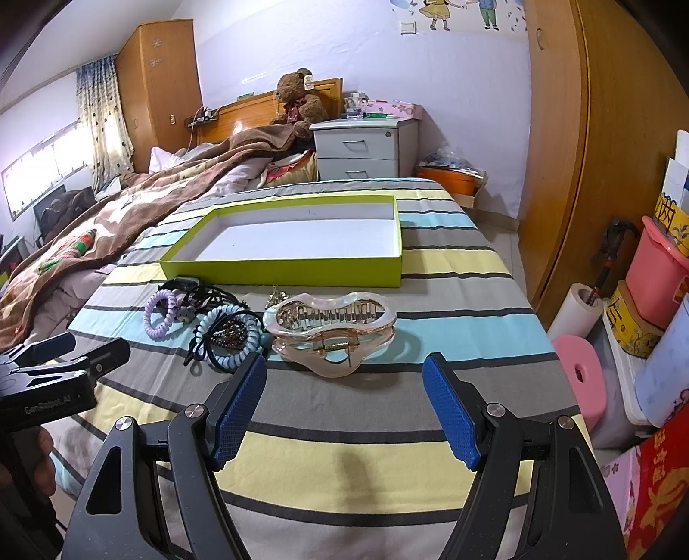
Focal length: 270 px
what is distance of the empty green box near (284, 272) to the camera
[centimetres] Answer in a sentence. Relative to the camera, the empty green box near (284, 272) sits at a depth of 25 centimeters.
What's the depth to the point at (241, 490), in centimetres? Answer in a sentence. Judging by eye, the point at (241, 490) is 11 centimeters from the camera.
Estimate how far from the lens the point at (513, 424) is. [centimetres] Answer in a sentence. From the lens, the point at (513, 424) is about 6 centimeters away.
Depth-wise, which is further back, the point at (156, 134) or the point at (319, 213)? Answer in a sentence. Between the point at (156, 134) and the point at (319, 213), the more distant from the lens is the point at (156, 134).
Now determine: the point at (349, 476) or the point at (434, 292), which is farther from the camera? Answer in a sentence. Out of the point at (349, 476) and the point at (434, 292), the one further from the camera is the point at (434, 292).
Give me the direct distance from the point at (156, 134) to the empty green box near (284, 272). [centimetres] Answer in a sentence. A string stretched from the point at (156, 134) to the empty green box near (284, 272) would measure 232 centimeters.
